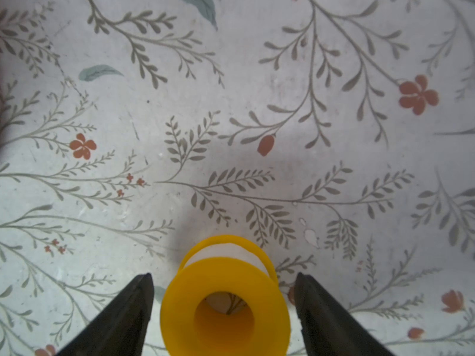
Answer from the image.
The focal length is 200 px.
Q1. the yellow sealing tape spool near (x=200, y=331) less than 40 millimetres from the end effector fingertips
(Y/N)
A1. Y.

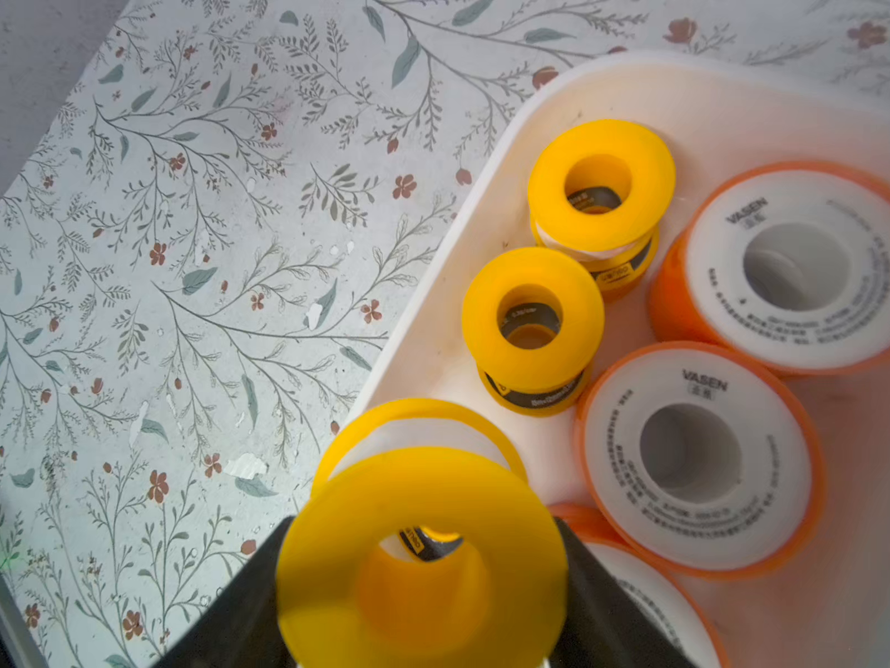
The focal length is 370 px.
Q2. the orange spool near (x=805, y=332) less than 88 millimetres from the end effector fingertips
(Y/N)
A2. N.

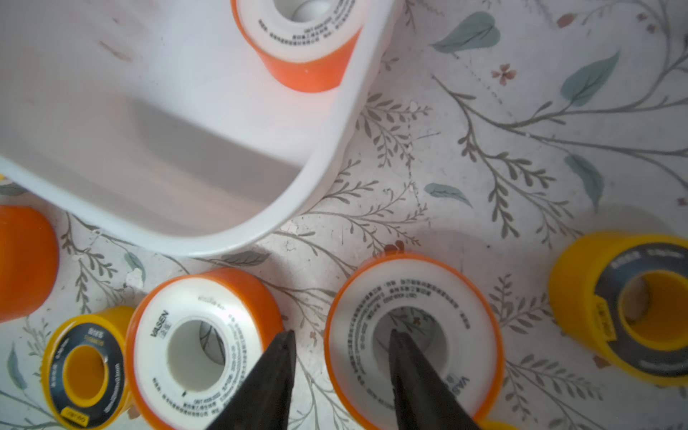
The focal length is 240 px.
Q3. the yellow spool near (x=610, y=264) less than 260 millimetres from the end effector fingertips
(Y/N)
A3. Y.

